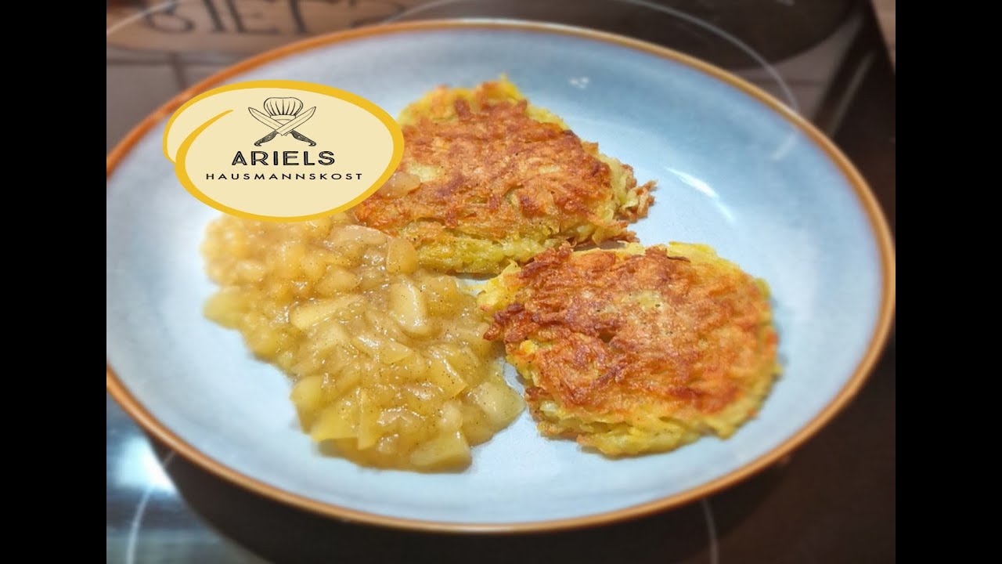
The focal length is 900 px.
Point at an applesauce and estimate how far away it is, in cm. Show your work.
Pixel: (362, 340)
Endpoints: (211, 225), (488, 436)
Size in the image = √((488 − 211)² + (436 − 225)²) = 348 px
Real size ≈ 11.7 cm
Depth = focal length × real size ÷ size in the image = 900 × 11.7 ÷ 348 = 30.3 cm
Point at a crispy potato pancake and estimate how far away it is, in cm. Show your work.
Pixel: (636, 343)
Endpoints: (491, 325), (776, 361)
Size in the image = √((776 − 491)² + (361 − 325)²) = 287 px
Real size ≈ 9.4 cm
Depth = focal length × real size ÷ size in the image = 900 × 9.4 ÷ 287 = 29.5 cm
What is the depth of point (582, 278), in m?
0.310
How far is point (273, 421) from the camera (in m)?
0.297
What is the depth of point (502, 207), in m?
0.335
